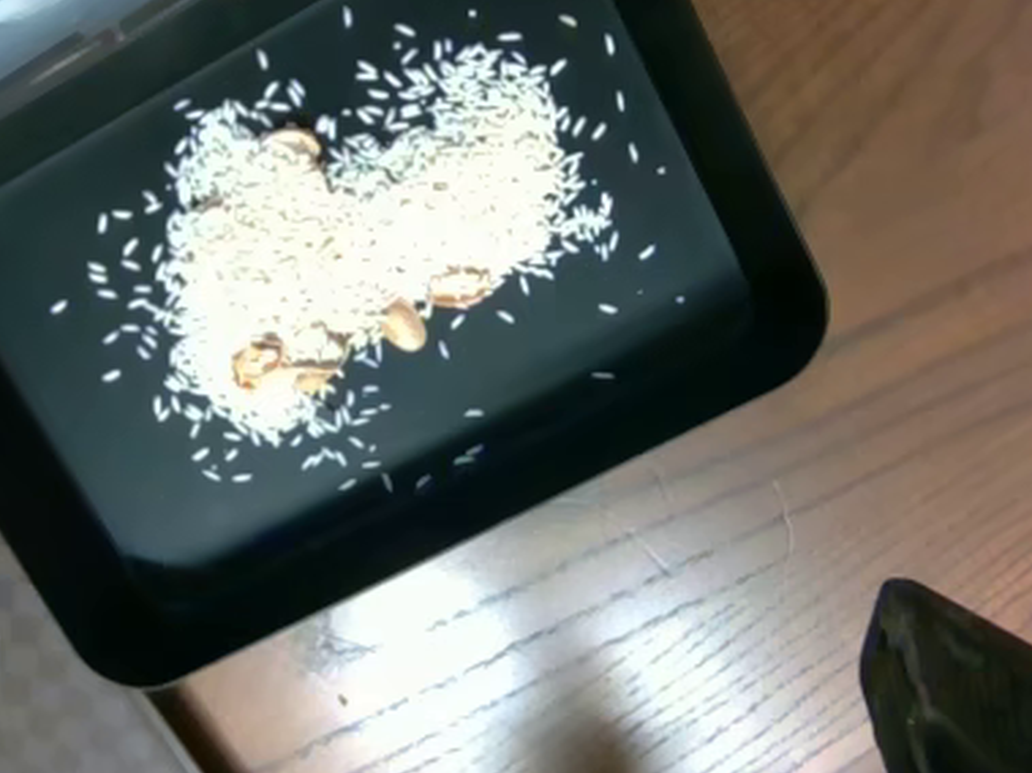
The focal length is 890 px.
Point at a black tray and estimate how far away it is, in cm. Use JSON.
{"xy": [181, 564], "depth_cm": 33.2}
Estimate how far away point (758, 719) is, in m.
0.336
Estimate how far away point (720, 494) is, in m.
0.321
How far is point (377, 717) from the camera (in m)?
0.342
